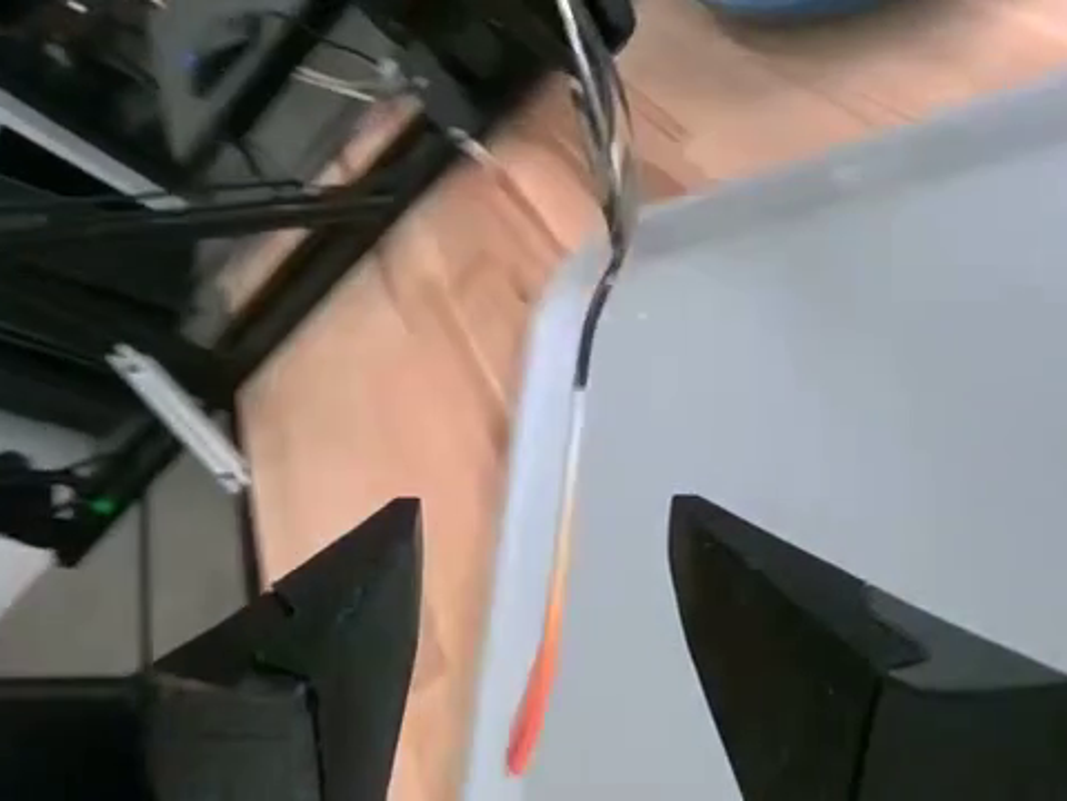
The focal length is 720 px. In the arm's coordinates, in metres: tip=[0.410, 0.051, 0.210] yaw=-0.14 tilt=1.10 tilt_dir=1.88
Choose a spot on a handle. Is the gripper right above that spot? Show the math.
Handle: at (545, 646)
Where the gripper would land: (921, 714)
Gap right in the image ~ -0.153 m
Gap up in the image ~ 0.046 m
Image right, in the arm's axes = (cos(yaw), sin(yaw)) = (cos(-0.14), sin(-0.14)) = (0.990, -0.140)
Image up, in the arm's axes = (-sin(yaw), cos(yaw)) = (0.140, 0.990)
Move = gap right * image right + gap up * image up = -0.153 * (0.990, -0.140) + 0.046 * (0.140, 0.990) = (-0.145, 0.067) m
New position = tip + move = (0.410, 0.051) + (-0.145, 0.067) = (0.265, 0.118) m
Distance to move = sqrt((-0.145)**2 + 0.067**2) = 0.160 m
Lined up (within 0.02 m)? 0.160 >= 0.02, so no
